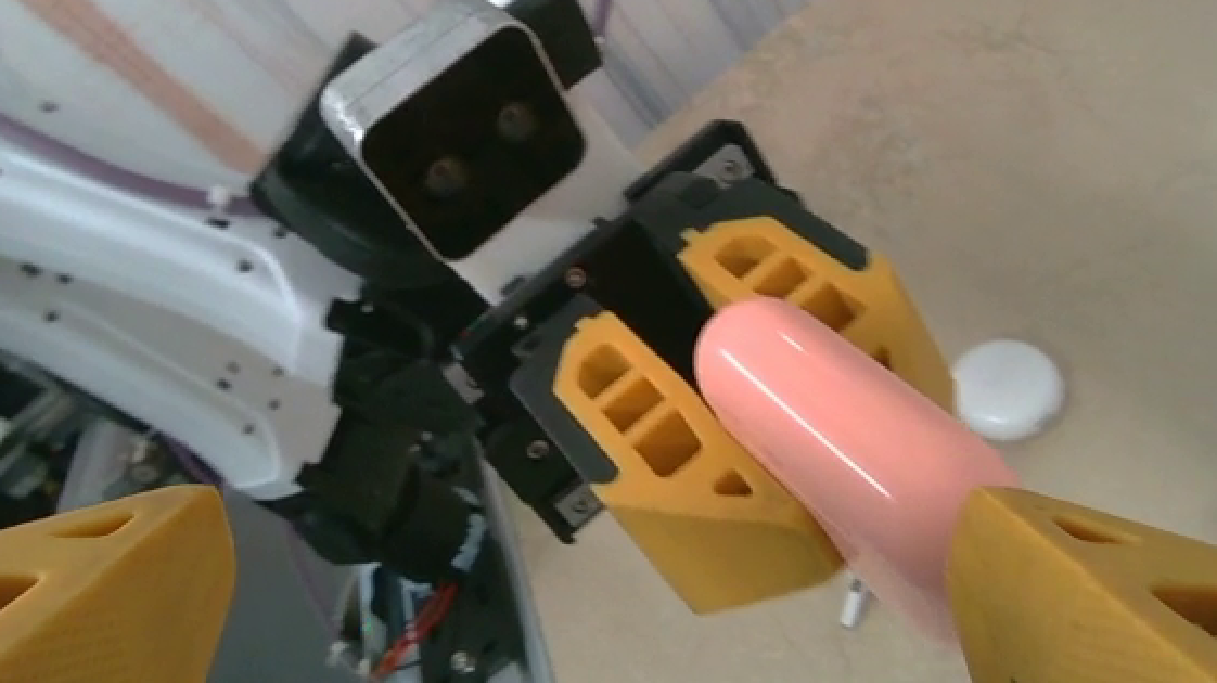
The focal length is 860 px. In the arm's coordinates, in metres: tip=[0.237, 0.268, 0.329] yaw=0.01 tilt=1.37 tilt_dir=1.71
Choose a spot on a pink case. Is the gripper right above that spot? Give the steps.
Pink case: pixel (870, 456)
Spot straight below the gripper: below the image
Gap right in the image: about 0.025 m
Gap up in the image: about 0.018 m
Image right, in the arm's axes = (cos(yaw), sin(yaw)) = (cos(0.01), sin(0.01)) = (1.000, 0.010)
Image up, in the arm's axes = (-sin(yaw), cos(yaw)) = (-0.010, 1.000)
Move = gap right * image right + gap up * image up = 0.025 * (1.000, 0.010) + 0.018 * (-0.010, 1.000) = (0.025, 0.018) m
Target = tip + move = (0.237, 0.268) + (0.025, 0.018) = (0.262, 0.286) m
Length of the move = sqrt(0.025^2 + 0.018^2) = 0.031 m
Lined up (within 0.02 m)? 0.031 >= 0.02, so no
